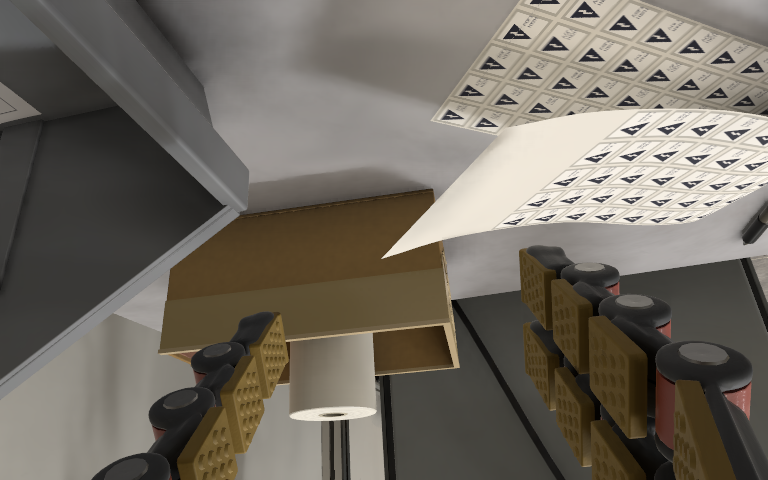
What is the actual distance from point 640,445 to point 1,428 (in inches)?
34.04

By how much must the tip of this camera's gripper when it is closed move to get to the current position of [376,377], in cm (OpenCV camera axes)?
(-2.2, 25.6, 96.5)

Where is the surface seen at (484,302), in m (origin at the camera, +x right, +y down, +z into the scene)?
(0.125, 0.078, 0.671)

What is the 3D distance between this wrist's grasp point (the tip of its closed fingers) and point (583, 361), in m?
0.06

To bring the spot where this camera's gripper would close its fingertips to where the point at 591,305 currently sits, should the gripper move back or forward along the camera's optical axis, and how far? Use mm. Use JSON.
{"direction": "back", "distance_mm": 40}

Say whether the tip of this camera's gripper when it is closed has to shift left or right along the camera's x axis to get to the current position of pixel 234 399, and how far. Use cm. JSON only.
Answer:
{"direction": "left", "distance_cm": 4.3}

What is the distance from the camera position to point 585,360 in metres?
0.13

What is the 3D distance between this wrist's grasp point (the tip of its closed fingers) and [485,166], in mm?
72

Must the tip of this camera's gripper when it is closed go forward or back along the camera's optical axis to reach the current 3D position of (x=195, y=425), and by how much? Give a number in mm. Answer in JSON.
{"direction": "back", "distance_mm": 47}

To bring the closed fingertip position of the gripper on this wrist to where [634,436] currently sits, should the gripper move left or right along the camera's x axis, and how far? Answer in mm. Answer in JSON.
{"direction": "right", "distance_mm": 42}

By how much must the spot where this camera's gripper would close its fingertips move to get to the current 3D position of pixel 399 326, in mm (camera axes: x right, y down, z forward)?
(3, 21, 168)

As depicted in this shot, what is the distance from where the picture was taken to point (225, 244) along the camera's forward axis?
14.99 inches

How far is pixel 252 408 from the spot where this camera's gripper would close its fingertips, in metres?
0.05

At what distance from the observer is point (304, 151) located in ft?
1.06

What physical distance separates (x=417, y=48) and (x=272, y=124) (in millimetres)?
93

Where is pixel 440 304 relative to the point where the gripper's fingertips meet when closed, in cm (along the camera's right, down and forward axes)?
(2.9, 0.8, 16.9)

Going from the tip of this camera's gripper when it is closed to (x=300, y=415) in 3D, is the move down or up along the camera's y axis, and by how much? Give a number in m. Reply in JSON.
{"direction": "down", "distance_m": 0.094}

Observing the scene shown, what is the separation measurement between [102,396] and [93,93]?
31.41 inches

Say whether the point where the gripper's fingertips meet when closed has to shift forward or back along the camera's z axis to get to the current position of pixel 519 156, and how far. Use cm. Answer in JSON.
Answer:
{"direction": "forward", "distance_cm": 3.4}

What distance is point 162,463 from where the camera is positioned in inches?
4.13
